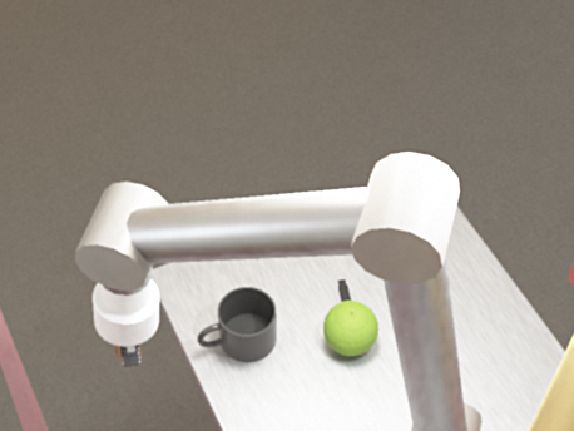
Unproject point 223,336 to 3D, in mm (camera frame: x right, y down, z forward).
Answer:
(-94, 180, 1542)

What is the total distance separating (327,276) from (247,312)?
0.480 ft

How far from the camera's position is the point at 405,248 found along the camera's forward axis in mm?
969

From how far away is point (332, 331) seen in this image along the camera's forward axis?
1.533 m

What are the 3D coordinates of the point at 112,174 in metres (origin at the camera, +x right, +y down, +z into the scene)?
(-0.491, -0.115, 2.909)

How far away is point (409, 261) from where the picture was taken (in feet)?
3.224

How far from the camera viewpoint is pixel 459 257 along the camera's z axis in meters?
1.690

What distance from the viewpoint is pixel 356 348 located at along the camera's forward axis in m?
1.533

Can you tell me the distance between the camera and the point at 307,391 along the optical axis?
153.9 cm

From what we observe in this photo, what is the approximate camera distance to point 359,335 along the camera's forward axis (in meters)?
1.524

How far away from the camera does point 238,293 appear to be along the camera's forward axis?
1.569 meters

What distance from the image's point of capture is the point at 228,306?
5.178ft

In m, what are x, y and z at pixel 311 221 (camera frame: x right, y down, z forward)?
(0.024, 0.006, 1.026)
